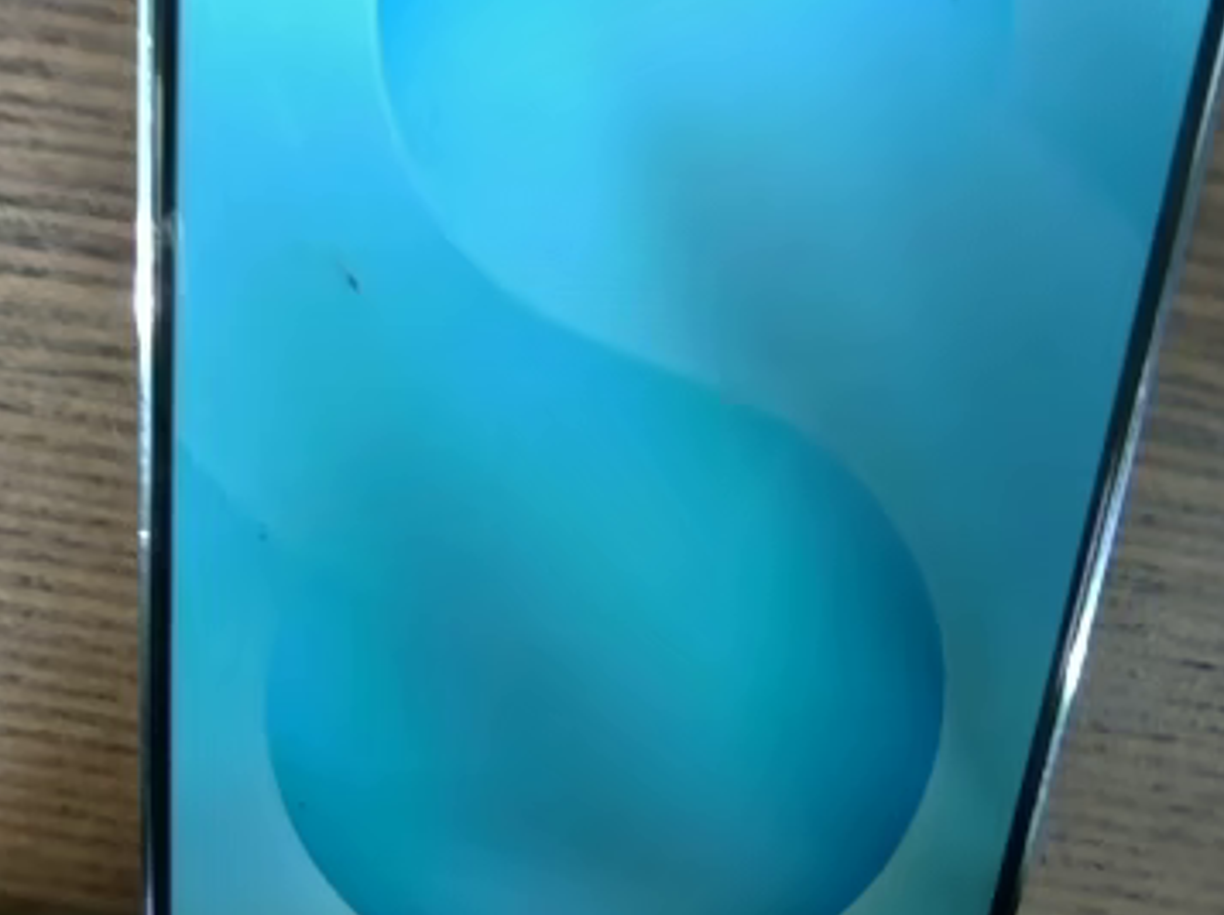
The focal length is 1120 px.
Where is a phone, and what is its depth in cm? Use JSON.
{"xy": [656, 258], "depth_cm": 7.6}
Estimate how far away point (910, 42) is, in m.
0.072
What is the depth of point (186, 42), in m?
0.072
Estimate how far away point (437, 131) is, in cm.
7.3
